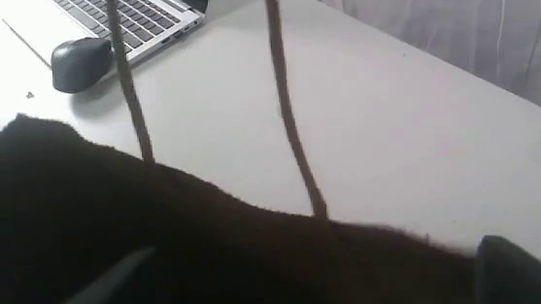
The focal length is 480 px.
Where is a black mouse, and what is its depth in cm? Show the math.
Position in the image: (81, 61)
Edge pixels: (80, 39), (84, 89)
Span in the image = sqrt((84 - 80)^2 + (89 - 39)^2) = 50 px
Real span ≈ 6.8 cm
Depth = focal length * real span / span in the image = 480 * 6.8 / 50 = 65.3 cm
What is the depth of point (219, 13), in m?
0.737
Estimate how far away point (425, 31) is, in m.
0.698
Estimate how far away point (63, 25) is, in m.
0.758
